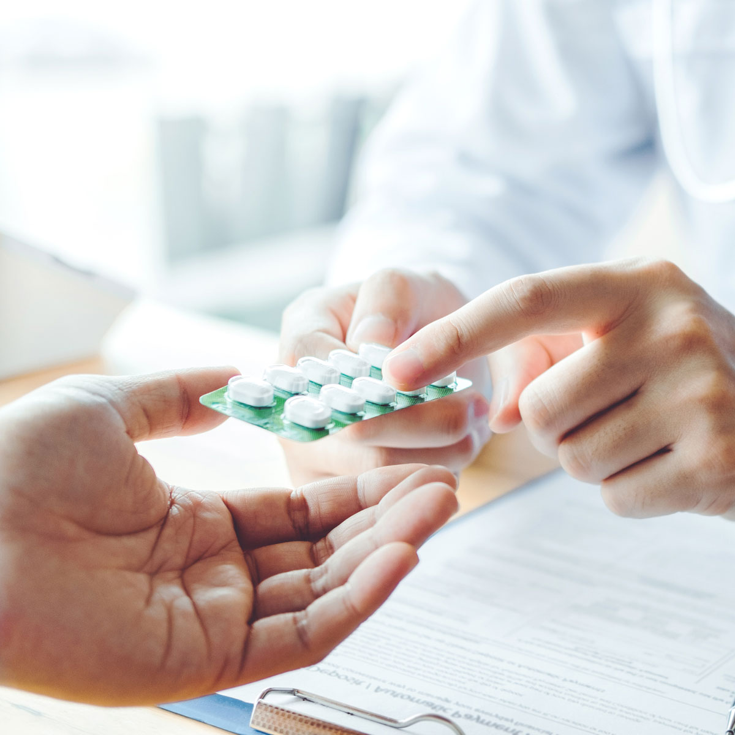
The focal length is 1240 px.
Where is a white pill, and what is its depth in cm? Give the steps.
Pixel: (306, 411)
Edges: (283, 405), (331, 419)
Apparent size = sqrt((331 - 283)^2 + (419 - 405)^2) = 50 px
Real size ≈ 1.6 cm
Depth = focal length * real size / apparent size = 1240 * 1.6 / 50 = 39.7 cm
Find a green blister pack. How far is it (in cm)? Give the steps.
Pixel: (318, 396)
Edges: (201, 403), (470, 383)
Apparent size = sqrt((470 - 201)^2 + (403 - 383)^2) = 270 px
Real size ≈ 9.2 cm
Depth = focal length * real size / apparent size = 1240 * 9.2 / 270 = 42.3 cm
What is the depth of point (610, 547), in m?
0.524
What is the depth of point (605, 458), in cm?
47.1
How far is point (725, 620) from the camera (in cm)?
47.2
